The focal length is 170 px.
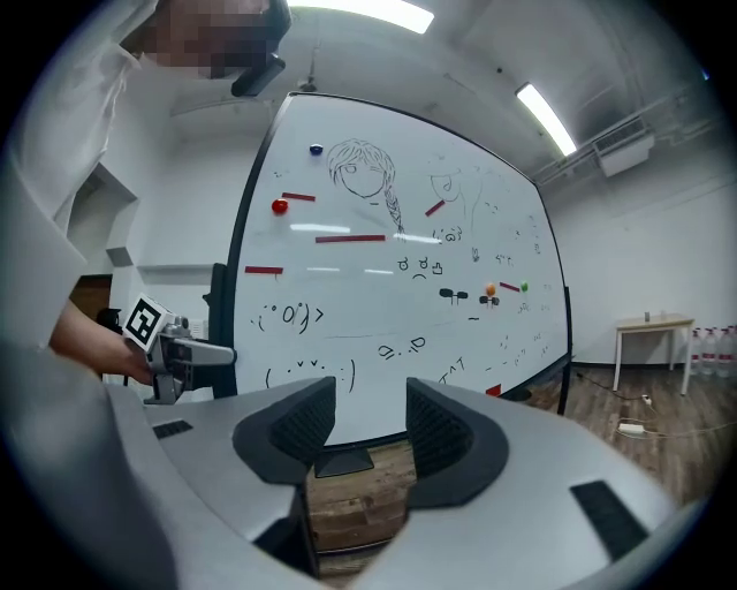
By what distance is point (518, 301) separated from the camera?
389 mm

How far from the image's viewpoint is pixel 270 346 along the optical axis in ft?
0.73

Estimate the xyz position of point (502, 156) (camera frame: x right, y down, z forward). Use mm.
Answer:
(2110, -2169, 1903)

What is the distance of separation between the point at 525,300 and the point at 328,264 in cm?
53.4

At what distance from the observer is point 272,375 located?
216 mm

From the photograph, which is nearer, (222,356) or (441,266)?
(222,356)

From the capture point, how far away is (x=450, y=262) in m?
0.33

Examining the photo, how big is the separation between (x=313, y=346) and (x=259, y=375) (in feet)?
0.30

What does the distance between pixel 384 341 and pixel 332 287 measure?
11.7 centimetres

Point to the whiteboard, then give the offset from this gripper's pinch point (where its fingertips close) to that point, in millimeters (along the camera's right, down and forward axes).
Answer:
(390,264), offset (45, -103, 187)

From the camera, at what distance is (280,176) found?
26.3 cm

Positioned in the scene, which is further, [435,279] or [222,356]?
[435,279]

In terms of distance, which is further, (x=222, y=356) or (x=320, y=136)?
(x=320, y=136)

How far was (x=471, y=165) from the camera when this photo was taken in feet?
1.44

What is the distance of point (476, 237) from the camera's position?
37.0 cm

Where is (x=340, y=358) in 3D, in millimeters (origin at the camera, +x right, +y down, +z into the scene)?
(-42, 97, 247)

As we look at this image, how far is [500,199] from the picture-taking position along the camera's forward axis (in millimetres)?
448

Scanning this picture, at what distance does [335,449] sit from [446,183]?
606mm
